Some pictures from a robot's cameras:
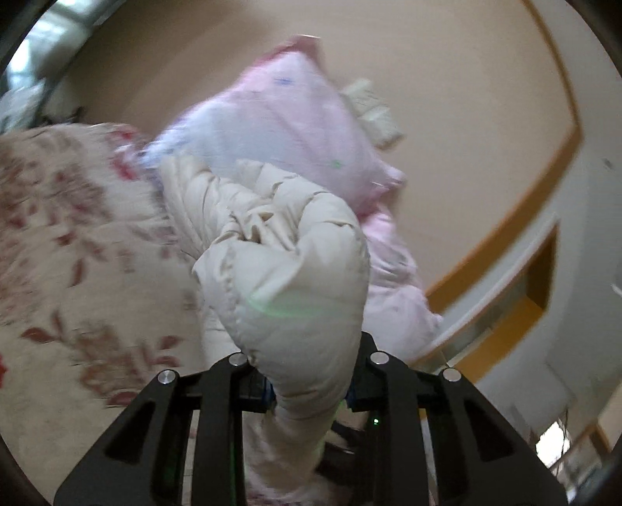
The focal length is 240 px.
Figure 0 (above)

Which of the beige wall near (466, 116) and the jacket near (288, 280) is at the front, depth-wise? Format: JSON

{"answer": "jacket"}

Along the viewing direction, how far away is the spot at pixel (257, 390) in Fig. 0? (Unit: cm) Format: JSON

{"answer_cm": 6.8}

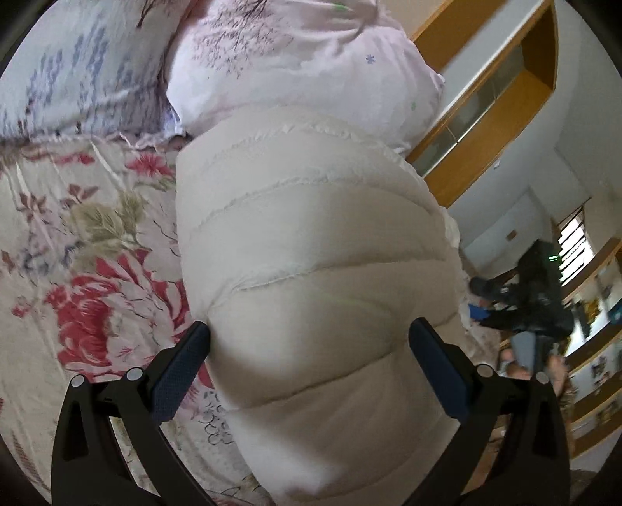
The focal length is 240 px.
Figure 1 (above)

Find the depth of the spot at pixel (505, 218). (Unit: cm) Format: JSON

{"answer_cm": 289.0}

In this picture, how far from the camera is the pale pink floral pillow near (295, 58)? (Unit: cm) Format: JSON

{"answer_cm": 22.1}

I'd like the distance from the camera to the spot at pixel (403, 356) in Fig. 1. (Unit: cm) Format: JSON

{"answer_cm": 9.7}

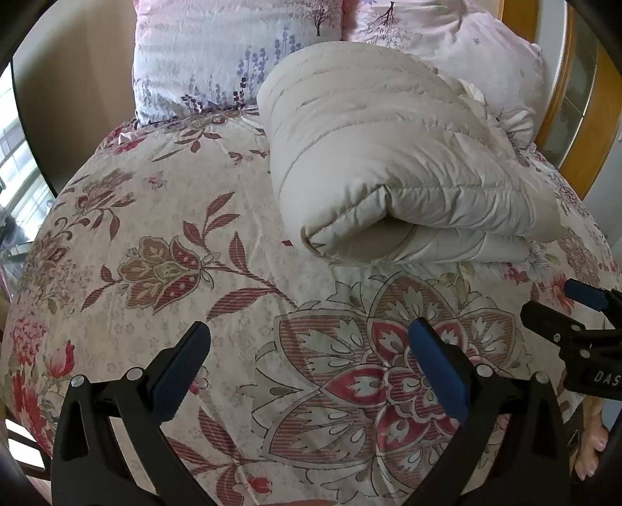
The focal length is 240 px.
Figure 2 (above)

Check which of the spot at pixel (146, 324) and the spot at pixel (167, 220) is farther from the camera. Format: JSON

{"answer": "spot at pixel (167, 220)"}

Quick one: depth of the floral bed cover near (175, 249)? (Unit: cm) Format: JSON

{"answer_cm": 17.1}

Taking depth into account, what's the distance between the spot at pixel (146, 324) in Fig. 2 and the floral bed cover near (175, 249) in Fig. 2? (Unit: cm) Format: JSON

{"answer_cm": 6.5}

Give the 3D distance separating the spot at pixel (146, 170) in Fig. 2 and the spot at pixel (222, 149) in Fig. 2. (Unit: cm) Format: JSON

{"answer_cm": 10.7}

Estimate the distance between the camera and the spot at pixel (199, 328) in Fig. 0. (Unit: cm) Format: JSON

{"answer_cm": 25.7}

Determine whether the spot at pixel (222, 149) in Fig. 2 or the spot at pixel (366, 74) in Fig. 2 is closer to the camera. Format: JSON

{"answer": "spot at pixel (366, 74) in Fig. 2"}

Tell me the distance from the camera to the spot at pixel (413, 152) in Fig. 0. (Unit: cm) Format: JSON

{"answer_cm": 55.5}

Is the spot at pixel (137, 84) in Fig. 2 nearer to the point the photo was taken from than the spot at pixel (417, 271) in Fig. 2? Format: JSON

{"answer": false}

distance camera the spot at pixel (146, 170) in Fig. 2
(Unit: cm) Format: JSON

{"answer_cm": 24.2}

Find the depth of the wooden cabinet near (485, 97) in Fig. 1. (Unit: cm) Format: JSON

{"answer_cm": 102.0}

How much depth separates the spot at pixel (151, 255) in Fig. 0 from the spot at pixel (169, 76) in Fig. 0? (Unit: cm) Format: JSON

{"answer_cm": 12.5}

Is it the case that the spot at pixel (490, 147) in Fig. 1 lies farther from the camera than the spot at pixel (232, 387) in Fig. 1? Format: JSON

{"answer": true}

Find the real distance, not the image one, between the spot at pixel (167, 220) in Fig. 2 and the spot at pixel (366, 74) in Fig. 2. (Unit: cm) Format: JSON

{"answer_cm": 20.8}

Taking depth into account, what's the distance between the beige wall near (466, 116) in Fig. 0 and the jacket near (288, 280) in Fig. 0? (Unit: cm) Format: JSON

{"answer_cm": 78.0}

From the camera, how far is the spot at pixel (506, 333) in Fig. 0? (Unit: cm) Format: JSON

{"answer_cm": 138.8}

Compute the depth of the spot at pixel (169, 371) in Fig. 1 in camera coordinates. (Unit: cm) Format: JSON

{"answer_cm": 6.7}

